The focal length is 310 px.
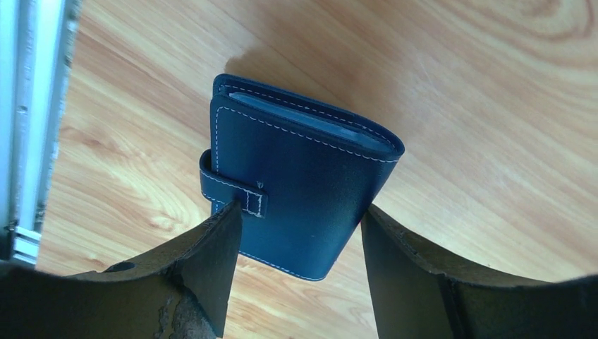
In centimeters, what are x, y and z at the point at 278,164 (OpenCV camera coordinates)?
(-1.1, -0.3, 12.5)

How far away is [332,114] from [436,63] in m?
0.05

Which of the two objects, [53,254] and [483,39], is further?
[53,254]

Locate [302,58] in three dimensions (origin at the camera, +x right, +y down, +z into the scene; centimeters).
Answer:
(-0.1, -4.6, 12.2)

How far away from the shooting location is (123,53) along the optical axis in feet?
0.42

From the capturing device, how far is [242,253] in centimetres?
16.3

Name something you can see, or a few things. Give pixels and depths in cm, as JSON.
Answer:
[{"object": "closed holder", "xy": [303, 155], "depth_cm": 11.9}]

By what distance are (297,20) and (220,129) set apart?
5.1 centimetres

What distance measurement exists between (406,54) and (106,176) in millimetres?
170

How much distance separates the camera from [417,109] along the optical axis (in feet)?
0.43

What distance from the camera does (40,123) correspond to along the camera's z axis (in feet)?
0.52

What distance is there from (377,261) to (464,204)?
0.250 ft

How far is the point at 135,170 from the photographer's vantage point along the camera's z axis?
0.17 metres

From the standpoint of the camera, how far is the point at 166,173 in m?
0.17

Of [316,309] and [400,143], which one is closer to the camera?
[400,143]

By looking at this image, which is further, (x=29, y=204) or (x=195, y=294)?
(x=29, y=204)

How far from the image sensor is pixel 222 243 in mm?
108

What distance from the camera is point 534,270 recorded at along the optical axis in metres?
0.19
